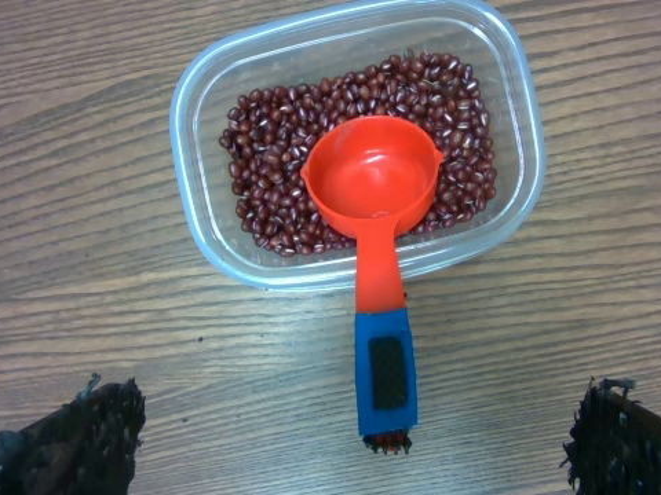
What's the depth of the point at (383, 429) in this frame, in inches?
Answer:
Roughly 6 in.
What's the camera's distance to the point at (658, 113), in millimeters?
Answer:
The depth is 242 mm.
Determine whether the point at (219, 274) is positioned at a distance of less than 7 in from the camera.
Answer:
nope
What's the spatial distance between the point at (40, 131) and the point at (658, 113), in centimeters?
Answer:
About 37 cm, straight-line.
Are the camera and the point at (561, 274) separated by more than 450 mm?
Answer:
nope
